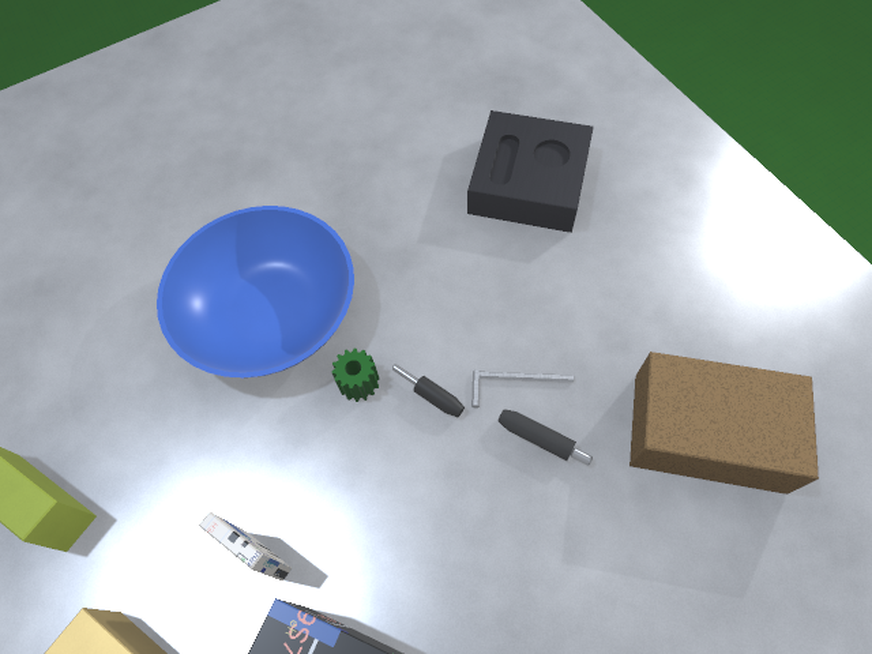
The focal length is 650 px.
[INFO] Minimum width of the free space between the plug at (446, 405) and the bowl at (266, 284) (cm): 3.7
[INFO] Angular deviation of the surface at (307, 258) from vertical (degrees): 51
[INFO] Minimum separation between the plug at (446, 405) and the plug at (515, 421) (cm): 1.9
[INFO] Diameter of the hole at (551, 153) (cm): 2.3
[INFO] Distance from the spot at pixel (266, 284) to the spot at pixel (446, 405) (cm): 13.7
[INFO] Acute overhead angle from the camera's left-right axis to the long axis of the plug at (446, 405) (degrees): 36
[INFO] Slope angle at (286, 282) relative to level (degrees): 0
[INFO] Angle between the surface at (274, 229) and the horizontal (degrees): 54
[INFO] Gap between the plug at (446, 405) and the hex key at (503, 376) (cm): 0.5
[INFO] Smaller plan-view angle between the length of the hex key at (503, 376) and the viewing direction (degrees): 82
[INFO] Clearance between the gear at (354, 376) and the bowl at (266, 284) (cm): 0.9
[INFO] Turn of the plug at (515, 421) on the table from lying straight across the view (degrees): 30
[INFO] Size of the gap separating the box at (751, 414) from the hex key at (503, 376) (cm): 3.3
